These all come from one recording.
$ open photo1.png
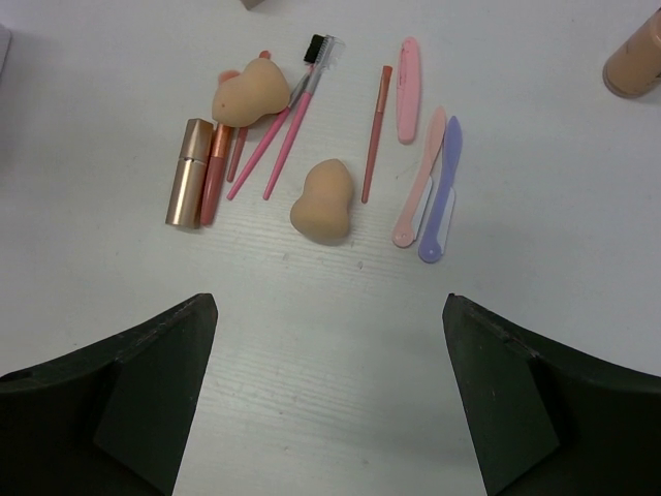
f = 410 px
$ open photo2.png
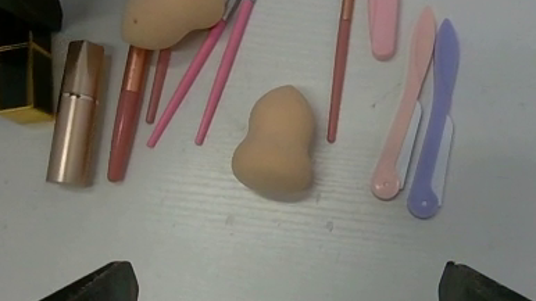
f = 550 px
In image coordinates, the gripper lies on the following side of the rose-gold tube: right.
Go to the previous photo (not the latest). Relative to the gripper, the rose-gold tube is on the left.
